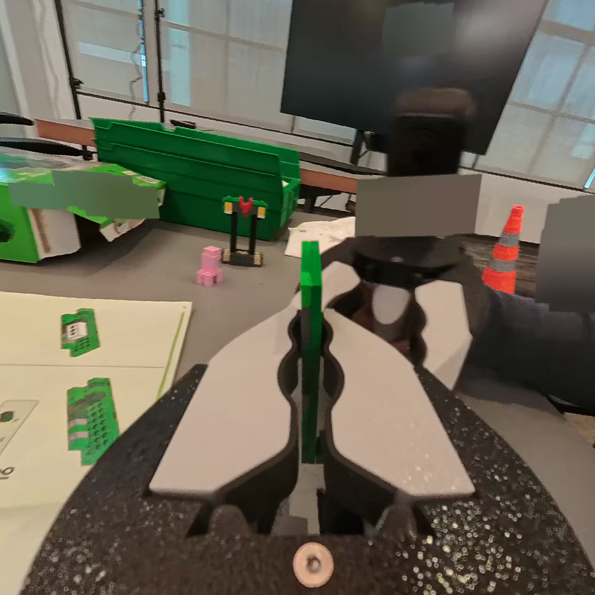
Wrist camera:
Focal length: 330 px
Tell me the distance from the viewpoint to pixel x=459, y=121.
178 mm
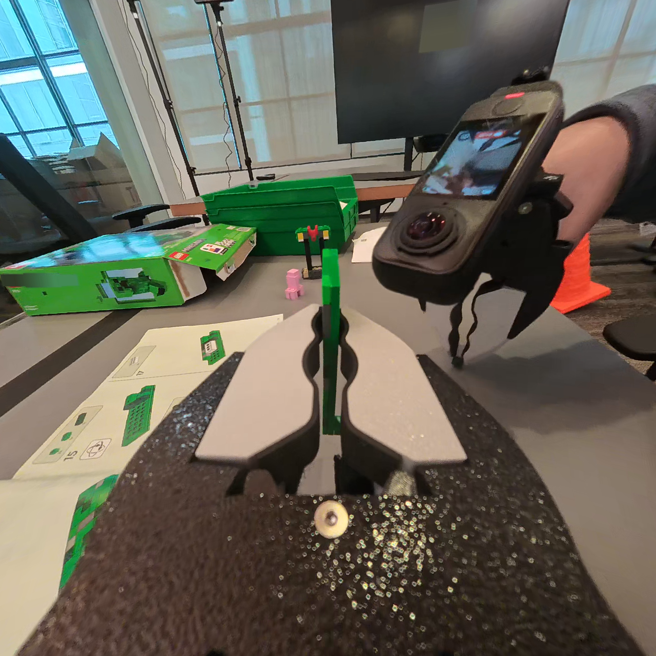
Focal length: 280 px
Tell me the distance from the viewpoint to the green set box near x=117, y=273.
393 mm
